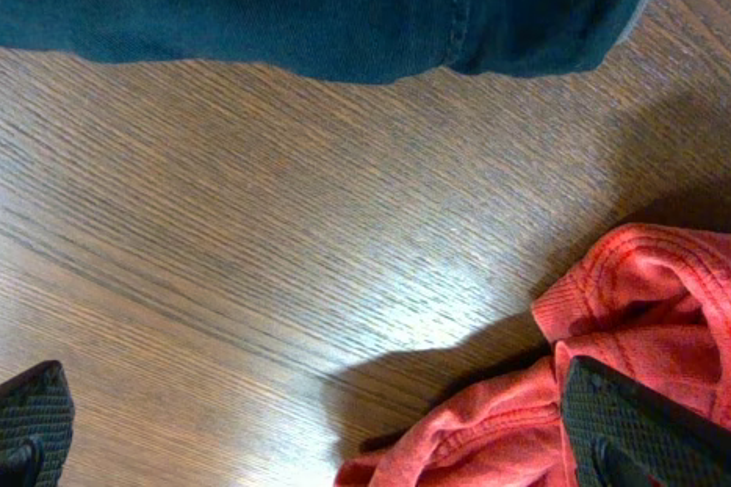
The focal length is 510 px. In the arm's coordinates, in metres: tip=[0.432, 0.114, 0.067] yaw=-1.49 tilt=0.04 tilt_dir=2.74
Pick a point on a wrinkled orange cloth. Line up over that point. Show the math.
Wrinkled orange cloth: at (686, 306)
Spot straight below the gripper: (322, 200)
Offset right in the image ≈ 0.114 m
Offset up in the image ≈ -0.025 m
Image right, in the arm's axes = (cos(yaw), sin(yaw)) = (cos(-1.49), sin(-1.49)) = (0.081, -0.997)
Image up, in the arm's axes = (-sin(yaw), cos(yaw)) = (0.997, 0.081)
Move = offset right × image right + offset up × image up = 0.114 × (0.081, -0.997) + (-0.025) × (0.997, 0.081) = (-0.016, -0.116) m
New position = tip + move = (0.432, 0.114) + (-0.016, -0.116) = (0.416, -0.002) m
Length of the move = √((-0.016)² + (-0.116)²) = 0.117 m
Lined up before the move (within 0.02 m)? 0.117 ≥ 0.02, so no
